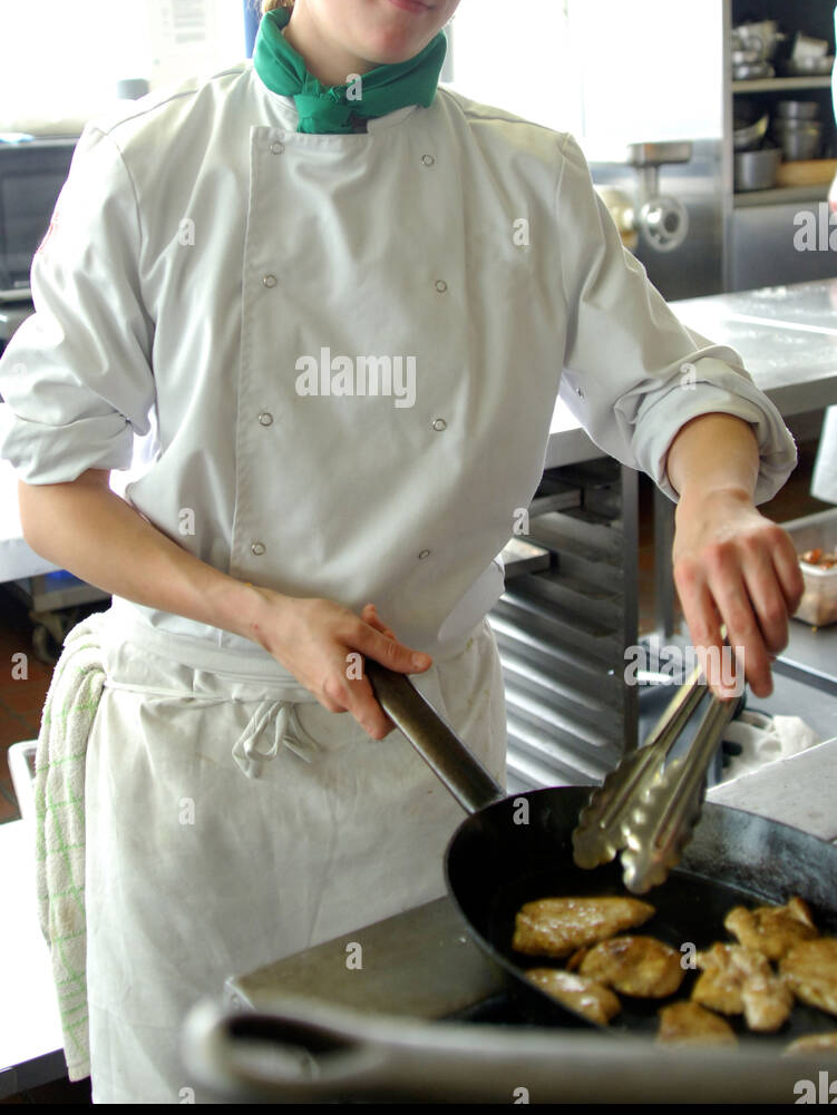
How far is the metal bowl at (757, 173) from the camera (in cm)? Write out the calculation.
Edges: (733, 170), (780, 170)
True span ≈ 19.2 cm
Span in pixels = 780 - 733 = 47 px
Focal length ≈ 1320 px
Depth = focal length × true span / span in pixels = 1320 × 19.2 / 47 = 539.2 cm
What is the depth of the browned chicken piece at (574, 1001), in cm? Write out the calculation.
Edges: (532, 970), (613, 1020)
True span ≈ 6.4 cm
Span in pixels = √((613 - 532)² + (1020 - 970)²) = 95 px
Depth = focal length × true span / span in pixels = 1320 × 6.4 / 95 = 88.9 cm
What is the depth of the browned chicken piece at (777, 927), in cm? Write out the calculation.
Edges: (726, 930), (818, 931)
True span ≈ 6.5 cm
Span in pixels = √((818 - 726)² + (931 - 930)²) = 92 px
Depth = focal length × true span / span in pixels = 1320 × 6.5 / 92 = 93.3 cm
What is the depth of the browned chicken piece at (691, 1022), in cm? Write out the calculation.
Edges: (657, 1031), (734, 1033)
True span ≈ 5.0 cm
Span in pixels = √((734 - 657)² + (1033 - 1031)²) = 77 px
Depth = focal length × true span / span in pixels = 1320 × 5.0 / 77 = 85.7 cm
